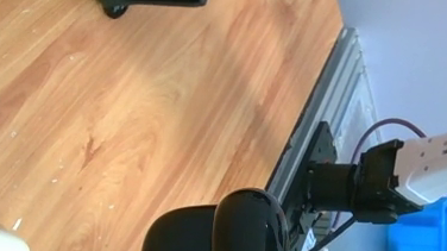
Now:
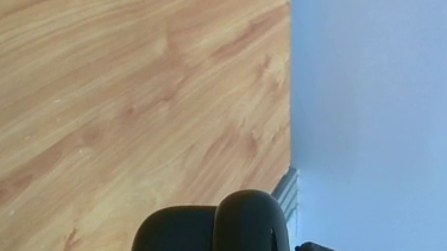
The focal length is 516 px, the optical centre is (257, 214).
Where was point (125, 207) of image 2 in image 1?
[144, 106]
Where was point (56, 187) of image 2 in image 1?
[56, 99]
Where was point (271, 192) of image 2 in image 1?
[326, 59]
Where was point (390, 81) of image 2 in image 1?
out of view
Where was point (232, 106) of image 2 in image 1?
out of view
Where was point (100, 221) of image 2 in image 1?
[119, 125]
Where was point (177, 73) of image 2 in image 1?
out of view
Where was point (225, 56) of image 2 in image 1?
out of view
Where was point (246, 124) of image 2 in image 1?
out of view
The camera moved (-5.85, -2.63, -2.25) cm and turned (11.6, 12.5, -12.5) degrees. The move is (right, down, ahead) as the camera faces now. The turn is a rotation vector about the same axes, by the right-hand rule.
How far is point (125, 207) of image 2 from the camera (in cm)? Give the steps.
In image 1: (144, 106)
Lens distortion: small
Corrected for the turn = (144, 106) rotated by (-11.6, -12.5, 12.5) degrees = (40, 173)
Disparity in x = 40 - 125 = -85 px
Pixels from centre = 40 - 257 = -217 px
Depth = (focal length × move right - pixels from centre × move ahead) / disparity = (516 × (-5.85) - (-217) × (-2.25)) / (-85) = (-3018.6 - 488.25) / (-85) = -3506.85 / (-85) = 41.3 cm
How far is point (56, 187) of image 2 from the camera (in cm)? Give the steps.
In image 1: (56, 99)
Lens distortion: small
Corrected for the turn = (56, 99) rotated by (-11.6, -12.5, 12.5) degrees = (-55, 142)
Disparity in x = -55 - 56 = -111 px
Pixels from centre = -55 - 257 = -312 px
Depth = (focal length × move right - pixels from centre × move ahead) / disparity = (516 × (-5.85) - (-312) × (-2.25)) / (-111) = (-3018.6 - 702) / (-111) = -3720.6 / (-111) = 33.5 cm
